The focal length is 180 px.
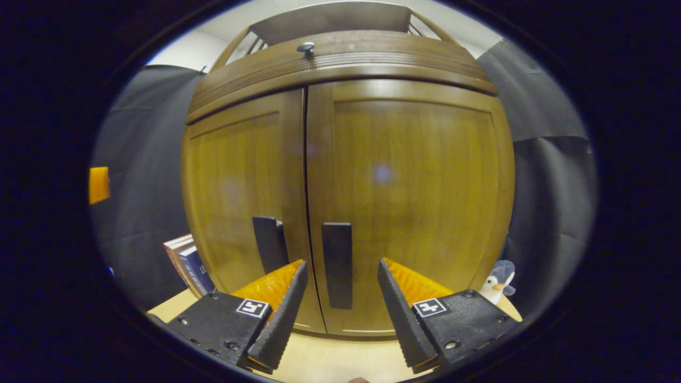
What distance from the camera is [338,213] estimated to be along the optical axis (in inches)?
8.02

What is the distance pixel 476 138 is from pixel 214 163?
381 mm

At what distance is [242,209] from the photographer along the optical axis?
0.714 feet

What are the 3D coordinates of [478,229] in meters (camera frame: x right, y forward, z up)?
(0.189, 0.177, -0.054)

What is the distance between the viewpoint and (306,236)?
0.213 m

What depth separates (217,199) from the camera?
0.223 metres

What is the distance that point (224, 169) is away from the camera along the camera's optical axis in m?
0.212

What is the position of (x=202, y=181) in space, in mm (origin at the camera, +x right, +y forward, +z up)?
(-242, 225, 28)

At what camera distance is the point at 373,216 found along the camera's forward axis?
7.77 inches

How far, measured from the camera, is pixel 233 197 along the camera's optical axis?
8.51 inches

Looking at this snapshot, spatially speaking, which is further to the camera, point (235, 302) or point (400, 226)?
point (400, 226)

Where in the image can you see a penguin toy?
(497, 279)

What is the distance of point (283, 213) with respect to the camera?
210mm

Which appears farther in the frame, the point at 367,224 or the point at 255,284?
the point at 367,224

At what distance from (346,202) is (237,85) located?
10.61 inches

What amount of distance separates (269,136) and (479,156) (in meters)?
0.269

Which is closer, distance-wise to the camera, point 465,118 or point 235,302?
point 235,302

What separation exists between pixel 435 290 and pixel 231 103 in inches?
13.67
